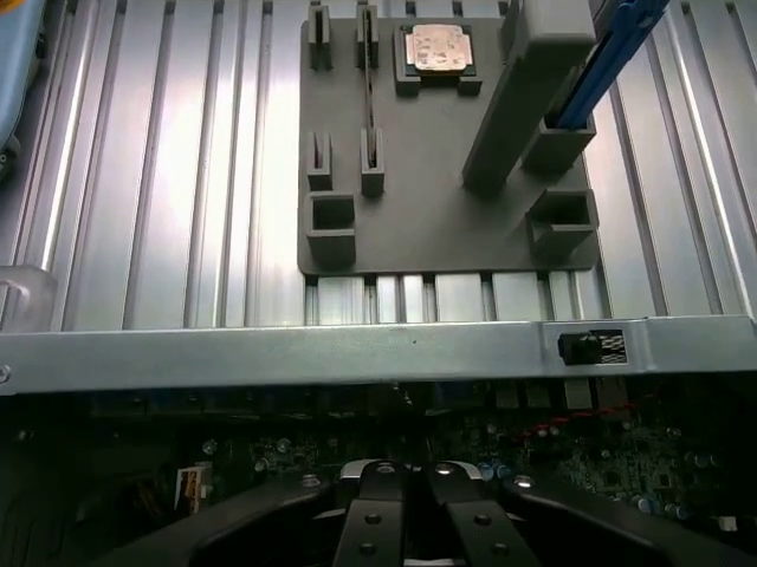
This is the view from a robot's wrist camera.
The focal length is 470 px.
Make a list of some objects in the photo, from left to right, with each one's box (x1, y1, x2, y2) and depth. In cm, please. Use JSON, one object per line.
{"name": "green circuit board", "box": [209, 410, 730, 520], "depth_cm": 26.7}
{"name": "CPU processor chip", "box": [405, 24, 473, 74], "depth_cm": 35.2}
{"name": "light blue plastic object", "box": [557, 0, 668, 130], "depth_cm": 22.8}

